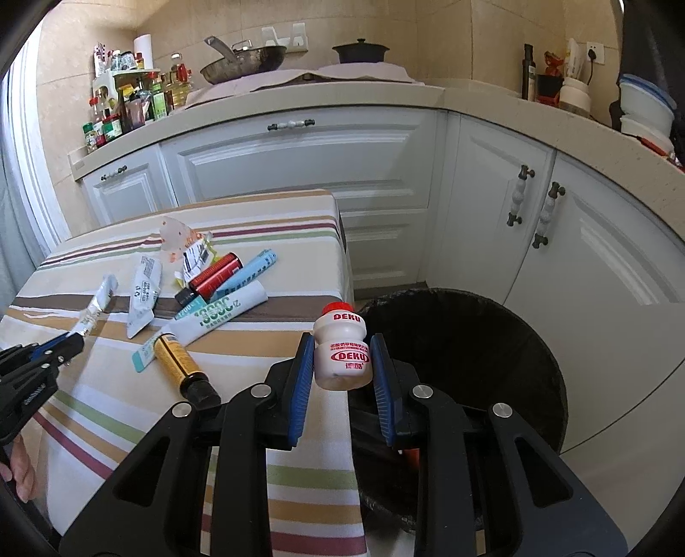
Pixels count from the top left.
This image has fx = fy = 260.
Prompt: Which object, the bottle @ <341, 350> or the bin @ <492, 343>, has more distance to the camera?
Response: The bin.

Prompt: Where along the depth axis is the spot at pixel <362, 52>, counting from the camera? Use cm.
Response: ~63.8 centimetres.

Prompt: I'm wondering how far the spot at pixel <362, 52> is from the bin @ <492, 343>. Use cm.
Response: ~90.4 centimetres.

